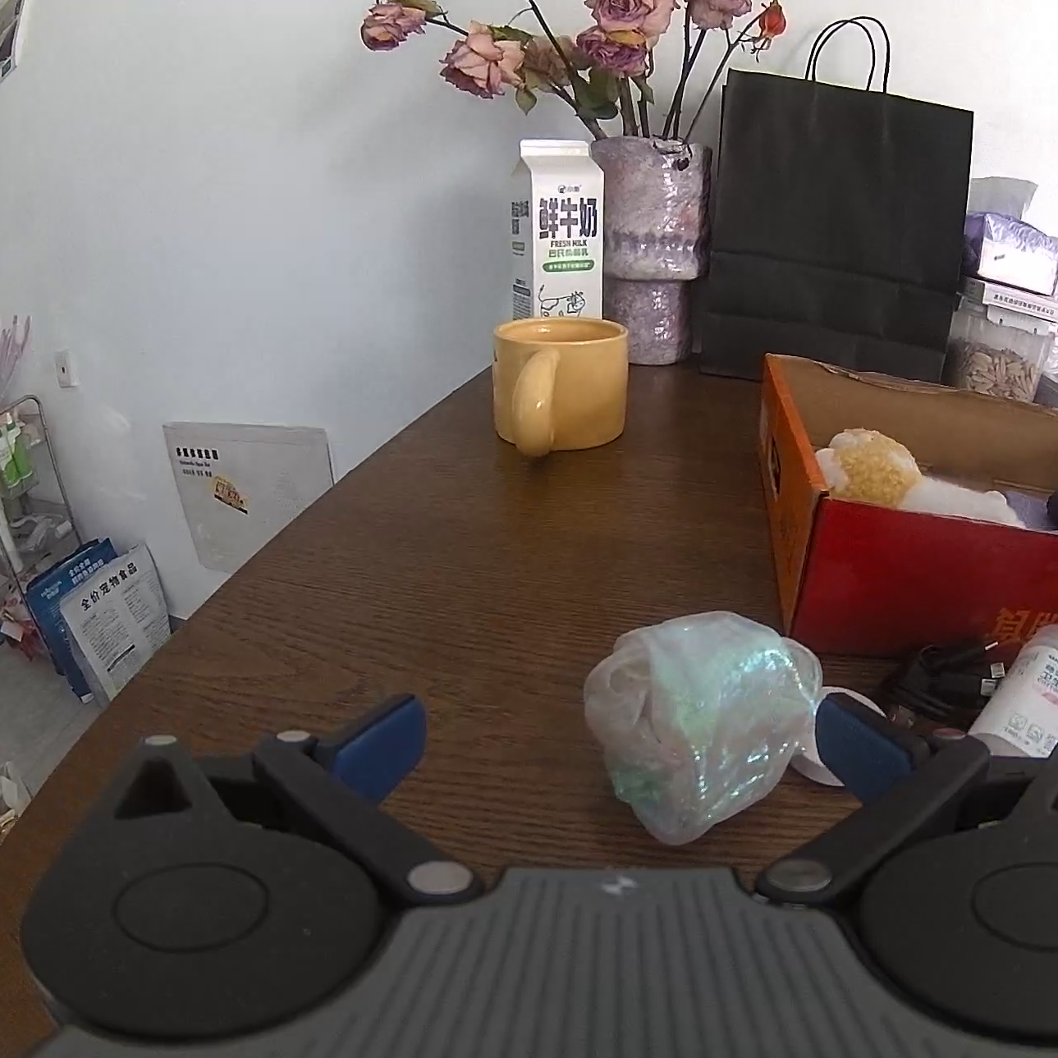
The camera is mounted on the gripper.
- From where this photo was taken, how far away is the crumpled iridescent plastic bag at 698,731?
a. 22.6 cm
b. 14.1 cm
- b
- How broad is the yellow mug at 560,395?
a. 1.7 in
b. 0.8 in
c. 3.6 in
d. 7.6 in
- c
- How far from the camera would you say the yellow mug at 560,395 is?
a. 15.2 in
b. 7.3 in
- a
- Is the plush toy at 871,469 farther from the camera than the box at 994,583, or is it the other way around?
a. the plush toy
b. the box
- a
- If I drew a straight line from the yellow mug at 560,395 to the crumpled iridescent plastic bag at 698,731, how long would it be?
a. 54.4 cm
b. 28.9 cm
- b
